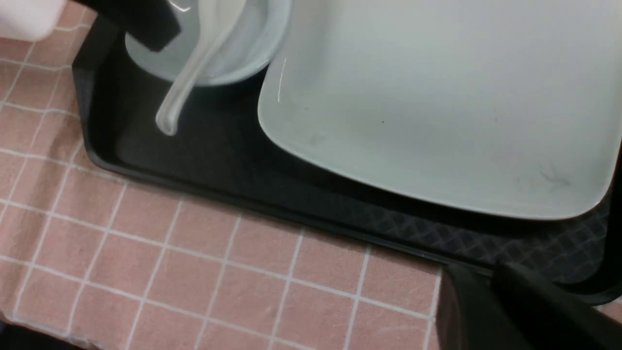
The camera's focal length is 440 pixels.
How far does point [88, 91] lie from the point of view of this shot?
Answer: Point [88, 91] sits about 13.7in away.
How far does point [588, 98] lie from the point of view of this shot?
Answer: Point [588, 98] sits about 12.4in away.
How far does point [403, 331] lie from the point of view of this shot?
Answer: Point [403, 331] sits about 11.5in away.
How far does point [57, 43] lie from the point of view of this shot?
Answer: Point [57, 43] sits about 15.5in away.
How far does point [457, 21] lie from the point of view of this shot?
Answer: Point [457, 21] sits about 13.6in away.
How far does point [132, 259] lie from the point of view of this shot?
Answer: Point [132, 259] sits about 13.1in away.
